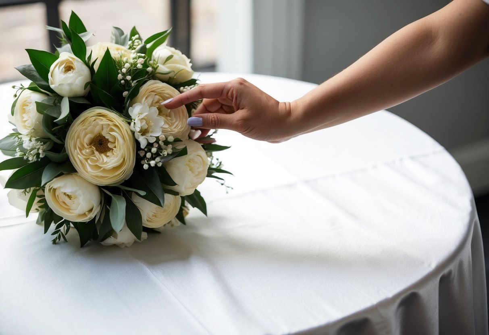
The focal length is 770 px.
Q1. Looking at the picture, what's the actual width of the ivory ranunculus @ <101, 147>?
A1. 0.080 m

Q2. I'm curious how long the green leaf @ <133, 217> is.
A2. 0.063 m

